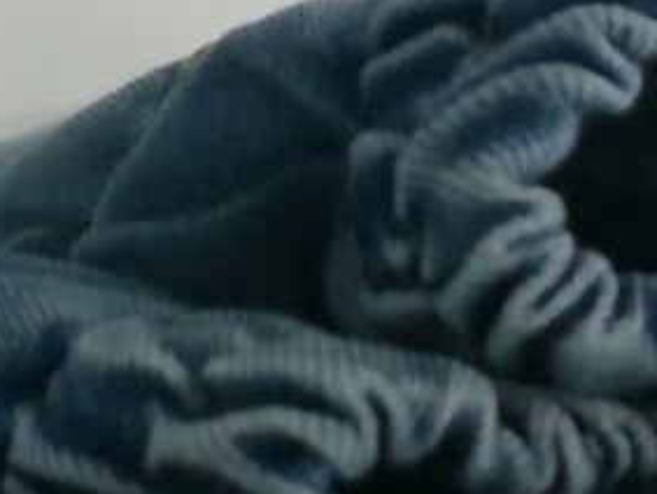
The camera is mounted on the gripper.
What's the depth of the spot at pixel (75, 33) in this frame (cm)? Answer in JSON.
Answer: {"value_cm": 44.3}
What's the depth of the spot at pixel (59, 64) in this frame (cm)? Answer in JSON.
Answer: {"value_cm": 43.4}
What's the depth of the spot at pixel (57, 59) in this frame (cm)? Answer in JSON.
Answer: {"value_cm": 43.4}
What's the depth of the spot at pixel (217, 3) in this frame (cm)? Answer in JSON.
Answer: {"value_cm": 49.2}
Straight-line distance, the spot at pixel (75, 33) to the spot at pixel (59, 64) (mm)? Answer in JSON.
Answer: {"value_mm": 14}
